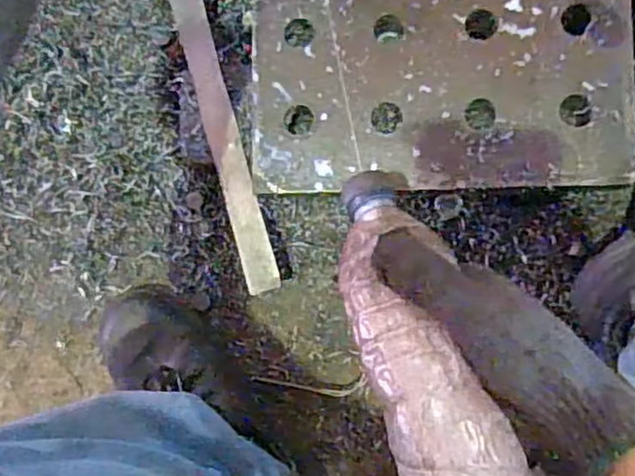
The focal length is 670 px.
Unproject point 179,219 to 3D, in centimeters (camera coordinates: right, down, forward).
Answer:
(-13.8, -1.9, 66.6)

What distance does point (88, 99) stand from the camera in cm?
65.8

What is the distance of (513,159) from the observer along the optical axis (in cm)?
55.1

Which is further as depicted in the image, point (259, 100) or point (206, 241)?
point (206, 241)

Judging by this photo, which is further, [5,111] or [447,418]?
[5,111]

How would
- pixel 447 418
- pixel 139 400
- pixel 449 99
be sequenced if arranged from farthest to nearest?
1. pixel 449 99
2. pixel 139 400
3. pixel 447 418

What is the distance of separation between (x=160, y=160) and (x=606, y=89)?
1.327 feet

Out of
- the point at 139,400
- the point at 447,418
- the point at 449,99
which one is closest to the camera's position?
the point at 447,418

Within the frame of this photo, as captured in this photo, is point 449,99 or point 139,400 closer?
point 139,400

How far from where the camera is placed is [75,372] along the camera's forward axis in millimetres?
684

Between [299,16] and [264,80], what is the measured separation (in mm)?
62

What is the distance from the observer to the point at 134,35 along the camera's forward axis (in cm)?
66.1

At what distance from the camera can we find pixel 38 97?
65.0 cm

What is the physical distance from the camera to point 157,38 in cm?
66.3

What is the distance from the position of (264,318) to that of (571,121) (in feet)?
1.072

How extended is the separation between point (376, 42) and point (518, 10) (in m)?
0.114

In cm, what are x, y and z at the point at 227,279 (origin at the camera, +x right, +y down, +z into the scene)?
(-9.0, 4.1, 66.3)

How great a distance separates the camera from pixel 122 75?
0.663 metres

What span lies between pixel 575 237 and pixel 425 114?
0.184 metres

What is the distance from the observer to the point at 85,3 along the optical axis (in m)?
0.647

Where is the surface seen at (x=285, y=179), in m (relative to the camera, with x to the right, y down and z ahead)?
(-0.027, -0.050, 0.568)

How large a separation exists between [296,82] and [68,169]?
26.2cm

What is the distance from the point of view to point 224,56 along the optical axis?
0.657 meters
